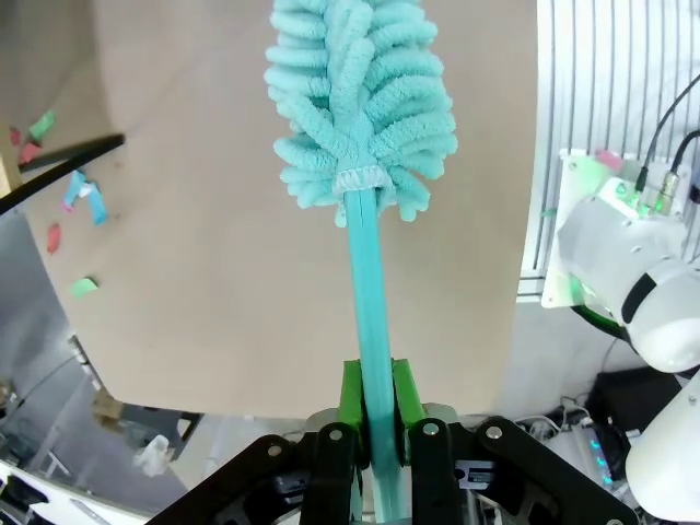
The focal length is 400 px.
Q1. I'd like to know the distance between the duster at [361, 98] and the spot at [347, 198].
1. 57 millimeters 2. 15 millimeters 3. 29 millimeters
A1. 3.

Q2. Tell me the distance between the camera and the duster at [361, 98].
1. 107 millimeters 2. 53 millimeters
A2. 1.

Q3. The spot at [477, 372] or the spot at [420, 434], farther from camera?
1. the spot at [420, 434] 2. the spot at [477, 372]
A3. 2.

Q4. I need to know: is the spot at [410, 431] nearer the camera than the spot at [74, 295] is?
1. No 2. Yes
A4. 2.

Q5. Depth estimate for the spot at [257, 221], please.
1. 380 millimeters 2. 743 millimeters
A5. 1.

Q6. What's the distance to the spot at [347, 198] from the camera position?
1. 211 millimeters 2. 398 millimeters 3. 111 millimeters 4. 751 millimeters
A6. 3.

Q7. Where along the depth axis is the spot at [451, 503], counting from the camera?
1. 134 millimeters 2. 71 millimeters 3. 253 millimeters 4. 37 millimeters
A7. 2.

